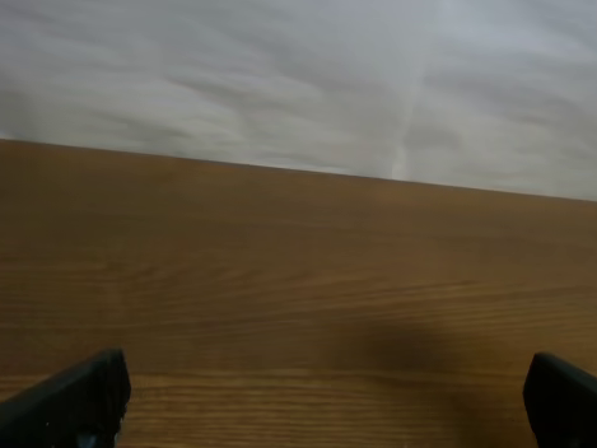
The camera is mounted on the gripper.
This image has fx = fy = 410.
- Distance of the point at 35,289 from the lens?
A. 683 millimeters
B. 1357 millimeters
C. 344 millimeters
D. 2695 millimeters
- C. 344 millimeters
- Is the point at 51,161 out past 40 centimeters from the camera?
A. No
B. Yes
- B. Yes
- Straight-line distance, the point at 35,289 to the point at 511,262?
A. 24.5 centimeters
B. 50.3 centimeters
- B. 50.3 centimeters
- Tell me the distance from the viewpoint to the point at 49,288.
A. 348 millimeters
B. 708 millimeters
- A. 348 millimeters
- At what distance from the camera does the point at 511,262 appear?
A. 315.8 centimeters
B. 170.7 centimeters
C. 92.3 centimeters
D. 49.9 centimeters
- D. 49.9 centimeters
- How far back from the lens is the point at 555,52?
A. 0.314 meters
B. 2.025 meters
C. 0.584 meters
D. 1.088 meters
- C. 0.584 meters
